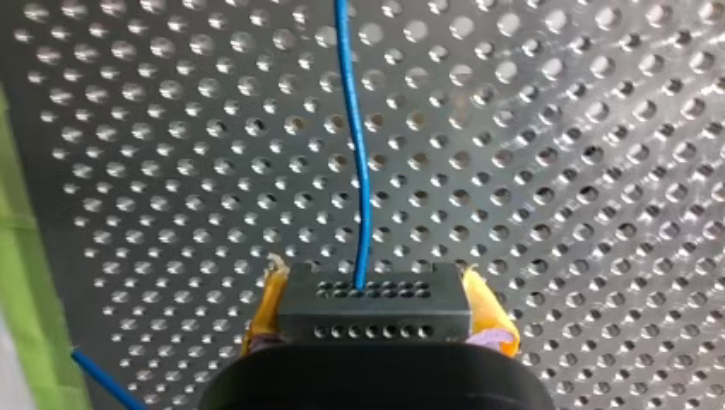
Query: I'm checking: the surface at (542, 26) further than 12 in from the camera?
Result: nope
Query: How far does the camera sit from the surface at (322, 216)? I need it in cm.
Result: 27.5 cm
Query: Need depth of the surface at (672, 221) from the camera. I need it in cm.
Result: 25.0 cm
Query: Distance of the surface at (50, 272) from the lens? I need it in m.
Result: 0.309 m
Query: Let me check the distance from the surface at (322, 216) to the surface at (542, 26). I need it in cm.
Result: 13.9 cm
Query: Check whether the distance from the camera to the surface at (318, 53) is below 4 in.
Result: nope
